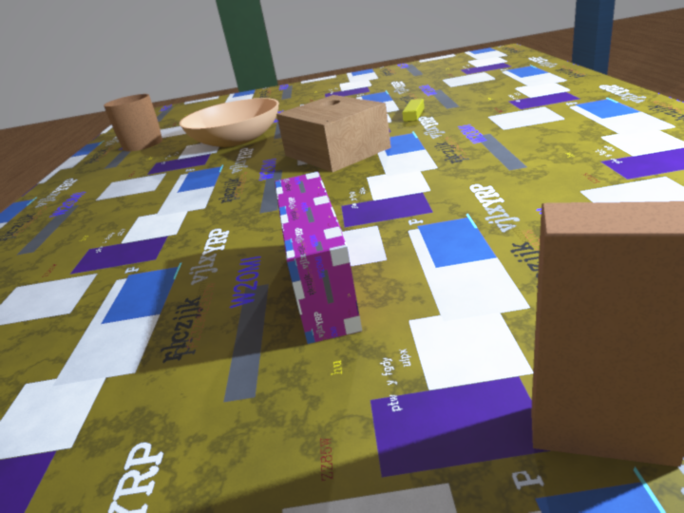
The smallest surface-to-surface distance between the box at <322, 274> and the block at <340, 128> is 179 millimetres.
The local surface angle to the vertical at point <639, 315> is 0°.
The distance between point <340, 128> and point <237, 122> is 323 millimetres.
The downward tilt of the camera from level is 30°.
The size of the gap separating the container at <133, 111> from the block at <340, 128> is 298 millimetres.
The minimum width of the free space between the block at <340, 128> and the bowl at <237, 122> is 75 millimetres.
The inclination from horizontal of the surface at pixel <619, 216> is 0°.
